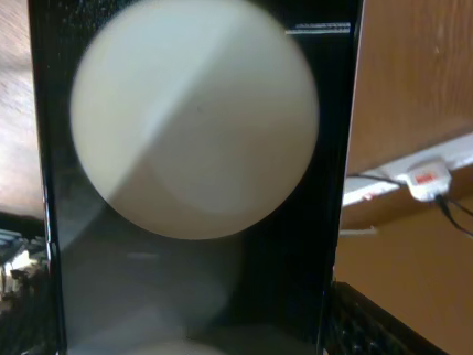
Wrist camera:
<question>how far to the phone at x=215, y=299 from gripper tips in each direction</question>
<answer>In gripper coordinates, the offset from the fingertips to the phone at x=215, y=299 is 0.5 cm to the right, 0.5 cm up and 0.5 cm back.</answer>
